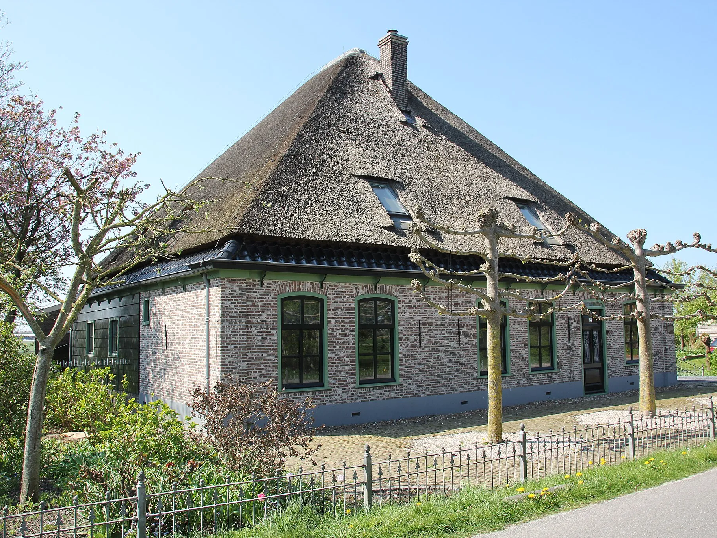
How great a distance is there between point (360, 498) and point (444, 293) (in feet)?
23.7

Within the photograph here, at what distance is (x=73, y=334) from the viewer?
18975 millimetres

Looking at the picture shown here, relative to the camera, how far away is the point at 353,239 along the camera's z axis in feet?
36.8

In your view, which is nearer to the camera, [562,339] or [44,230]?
[562,339]

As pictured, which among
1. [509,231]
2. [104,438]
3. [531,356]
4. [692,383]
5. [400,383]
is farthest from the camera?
[692,383]

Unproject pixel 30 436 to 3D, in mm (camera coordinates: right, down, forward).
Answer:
(-3487, 1783, 6130)

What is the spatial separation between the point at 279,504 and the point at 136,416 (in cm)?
242

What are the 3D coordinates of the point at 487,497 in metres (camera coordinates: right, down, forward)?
(1.31, 2.31, 5.70)

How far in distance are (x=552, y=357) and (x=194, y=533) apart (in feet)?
38.7

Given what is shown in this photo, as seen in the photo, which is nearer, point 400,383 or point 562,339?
point 400,383

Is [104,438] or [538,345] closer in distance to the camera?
[104,438]

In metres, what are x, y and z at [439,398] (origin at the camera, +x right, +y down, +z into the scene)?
(1.77, 2.84, 12.39)

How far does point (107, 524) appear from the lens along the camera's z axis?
4606 millimetres

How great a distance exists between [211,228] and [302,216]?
1.78 metres

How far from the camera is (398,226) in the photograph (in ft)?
40.5

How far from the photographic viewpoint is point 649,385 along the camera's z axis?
11.5 meters

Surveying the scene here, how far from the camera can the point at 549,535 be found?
4946 mm

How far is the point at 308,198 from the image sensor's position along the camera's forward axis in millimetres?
11398

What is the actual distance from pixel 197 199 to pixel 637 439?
36.7ft

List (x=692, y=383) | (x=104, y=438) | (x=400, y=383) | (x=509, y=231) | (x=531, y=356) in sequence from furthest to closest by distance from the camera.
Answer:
1. (x=692, y=383)
2. (x=531, y=356)
3. (x=400, y=383)
4. (x=509, y=231)
5. (x=104, y=438)

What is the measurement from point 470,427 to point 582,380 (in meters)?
5.85

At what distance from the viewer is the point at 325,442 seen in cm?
963

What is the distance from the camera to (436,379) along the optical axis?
12381mm
